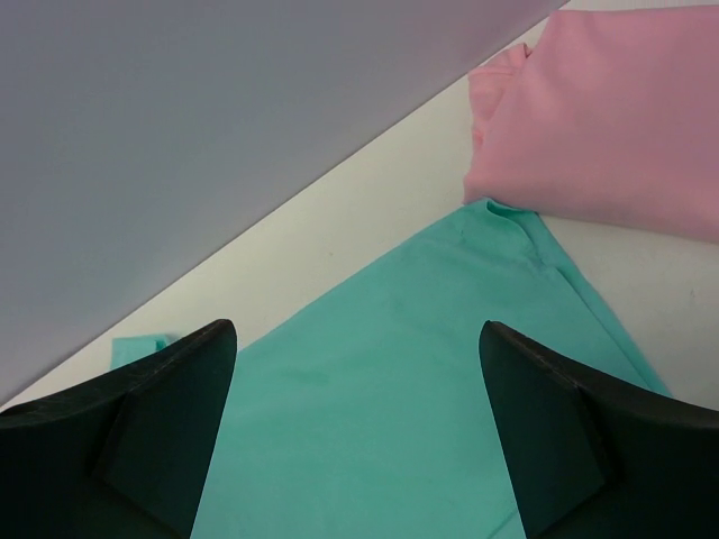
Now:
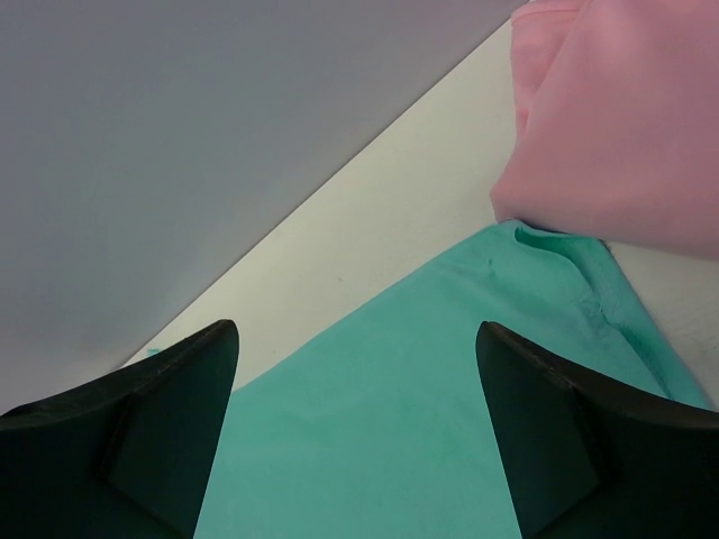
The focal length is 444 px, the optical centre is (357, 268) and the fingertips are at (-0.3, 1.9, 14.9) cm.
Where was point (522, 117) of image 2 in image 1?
[478, 138]
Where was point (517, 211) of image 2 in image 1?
[484, 192]
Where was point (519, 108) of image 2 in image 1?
[475, 133]
